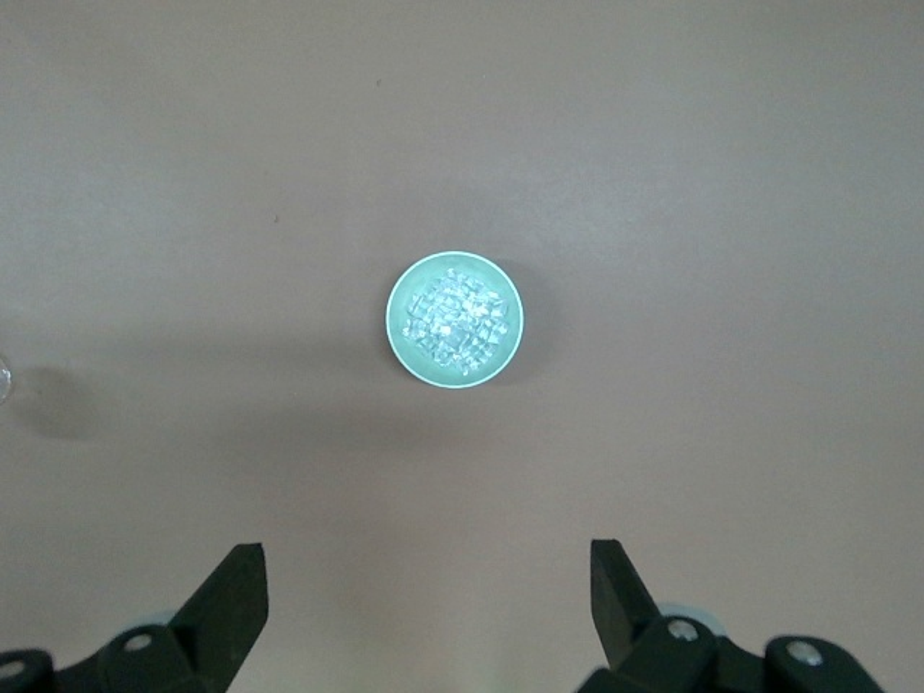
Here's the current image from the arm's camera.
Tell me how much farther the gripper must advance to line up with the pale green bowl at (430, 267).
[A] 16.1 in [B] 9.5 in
[A] 16.1 in
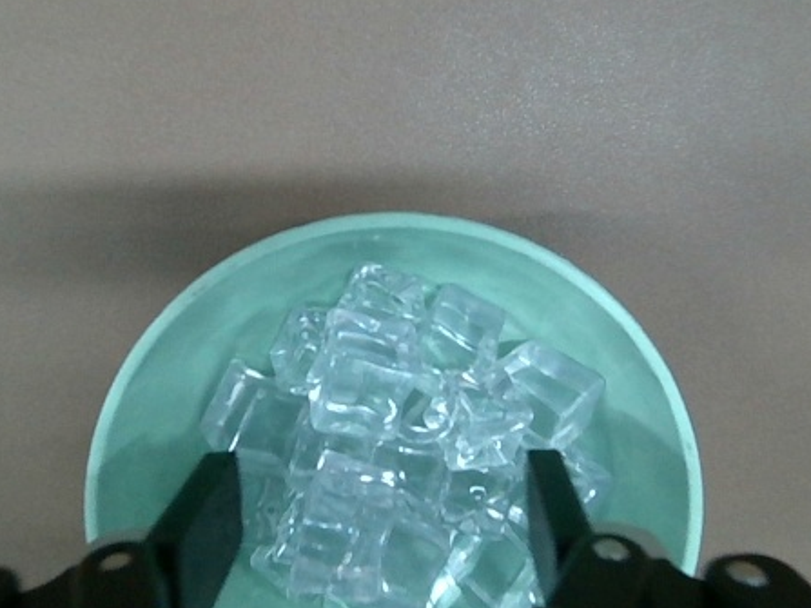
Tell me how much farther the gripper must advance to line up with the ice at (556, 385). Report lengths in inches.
0.6 in
